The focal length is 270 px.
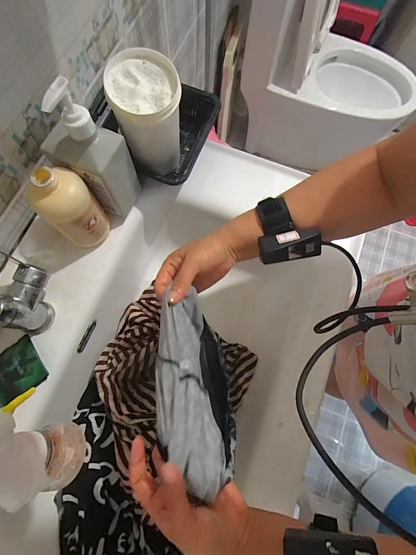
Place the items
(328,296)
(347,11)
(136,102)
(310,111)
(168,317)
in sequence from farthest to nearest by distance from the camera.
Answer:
(347,11) → (310,111) → (328,296) → (136,102) → (168,317)

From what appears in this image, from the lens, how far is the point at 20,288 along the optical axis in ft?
1.15

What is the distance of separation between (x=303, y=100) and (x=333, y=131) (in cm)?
19.3

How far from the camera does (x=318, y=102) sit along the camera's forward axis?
1.00m

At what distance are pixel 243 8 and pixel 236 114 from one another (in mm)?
388

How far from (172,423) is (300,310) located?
364mm

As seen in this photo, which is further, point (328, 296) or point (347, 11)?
point (347, 11)

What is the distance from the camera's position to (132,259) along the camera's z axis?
537 mm

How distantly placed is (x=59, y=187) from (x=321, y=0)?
3.494 ft

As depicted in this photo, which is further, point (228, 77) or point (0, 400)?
point (228, 77)

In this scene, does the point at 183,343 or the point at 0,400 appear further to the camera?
the point at 0,400

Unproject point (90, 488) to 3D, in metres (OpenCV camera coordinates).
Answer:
(-0.184, 0.330, 0.424)

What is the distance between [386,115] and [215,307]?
101.4 cm

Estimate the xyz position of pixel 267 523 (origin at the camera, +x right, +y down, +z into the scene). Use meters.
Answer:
(0.059, 0.242, 0.265)

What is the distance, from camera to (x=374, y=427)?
0.63 metres

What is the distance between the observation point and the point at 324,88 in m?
1.01

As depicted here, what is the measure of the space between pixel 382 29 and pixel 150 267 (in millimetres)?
1763

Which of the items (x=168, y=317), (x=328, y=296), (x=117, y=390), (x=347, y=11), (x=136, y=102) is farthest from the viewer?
(x=347, y=11)

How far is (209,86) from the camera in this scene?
955 millimetres

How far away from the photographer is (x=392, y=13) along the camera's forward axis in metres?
1.29

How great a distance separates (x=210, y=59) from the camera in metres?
0.88

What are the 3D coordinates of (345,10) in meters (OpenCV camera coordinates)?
(0.601, -1.167, 1.179)

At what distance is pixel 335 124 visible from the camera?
104.7 centimetres
